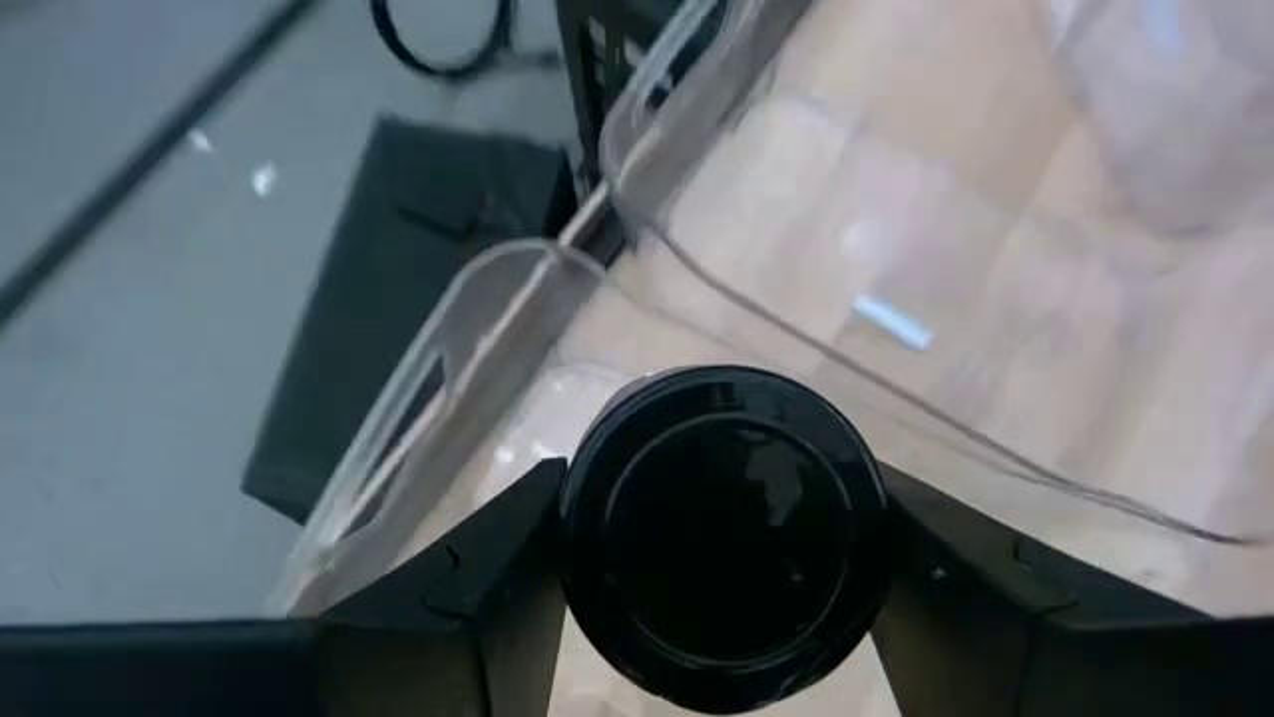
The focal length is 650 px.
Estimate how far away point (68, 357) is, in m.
1.148
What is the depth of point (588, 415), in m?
0.301
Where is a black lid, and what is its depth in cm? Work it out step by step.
Position in the image: (721, 536)
Opposite edges: (562, 539), (890, 539)
Span in the image = 890 - 562 = 328 px
Physical span ~ 4.4 cm
Distance = focal length * physical span / span in the image = 650 * 4.4 / 328 = 8.7 cm
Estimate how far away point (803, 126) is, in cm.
33.9
